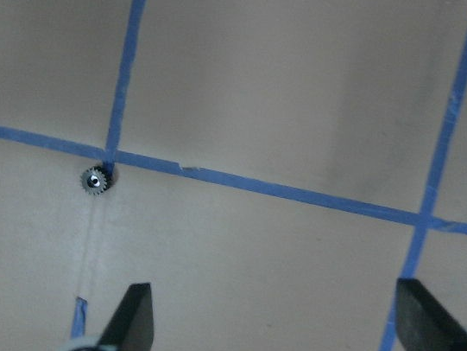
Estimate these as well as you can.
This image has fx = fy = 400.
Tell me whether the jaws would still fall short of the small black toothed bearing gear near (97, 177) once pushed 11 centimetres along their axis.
yes

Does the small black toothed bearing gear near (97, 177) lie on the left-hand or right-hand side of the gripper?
left

